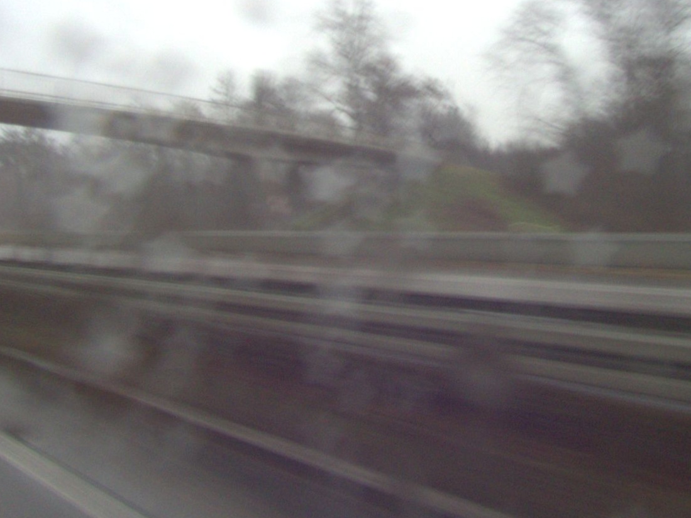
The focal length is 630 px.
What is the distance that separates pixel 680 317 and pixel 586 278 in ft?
1.91

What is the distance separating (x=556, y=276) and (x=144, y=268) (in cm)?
568

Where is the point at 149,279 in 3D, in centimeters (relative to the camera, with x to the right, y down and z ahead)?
(-235, 23, 774)

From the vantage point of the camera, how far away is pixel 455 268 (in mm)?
4234

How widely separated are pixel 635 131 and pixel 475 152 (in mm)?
40976

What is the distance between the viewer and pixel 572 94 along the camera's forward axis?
46.3m

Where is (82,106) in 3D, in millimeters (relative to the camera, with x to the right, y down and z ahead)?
(-9714, -5522, 23507)

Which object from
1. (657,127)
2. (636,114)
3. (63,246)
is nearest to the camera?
(63,246)

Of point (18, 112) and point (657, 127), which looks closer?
point (18, 112)

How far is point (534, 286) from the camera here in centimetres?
392

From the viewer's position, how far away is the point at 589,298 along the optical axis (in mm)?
3912

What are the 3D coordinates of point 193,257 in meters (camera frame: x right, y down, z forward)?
(-1.58, -0.02, 6.67)

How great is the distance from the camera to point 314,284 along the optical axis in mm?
6202

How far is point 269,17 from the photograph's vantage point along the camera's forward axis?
1.64 meters

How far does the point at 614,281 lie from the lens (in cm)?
351

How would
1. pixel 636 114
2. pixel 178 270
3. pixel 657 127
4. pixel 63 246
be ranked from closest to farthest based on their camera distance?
pixel 178 270, pixel 63 246, pixel 636 114, pixel 657 127

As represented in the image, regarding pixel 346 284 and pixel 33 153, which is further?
pixel 346 284

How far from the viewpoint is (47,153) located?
392 centimetres

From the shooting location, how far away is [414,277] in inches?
178

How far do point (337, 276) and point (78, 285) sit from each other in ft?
14.4

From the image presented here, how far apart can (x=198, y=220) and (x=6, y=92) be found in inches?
901

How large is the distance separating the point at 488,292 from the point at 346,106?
6219 cm

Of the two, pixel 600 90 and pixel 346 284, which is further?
pixel 600 90
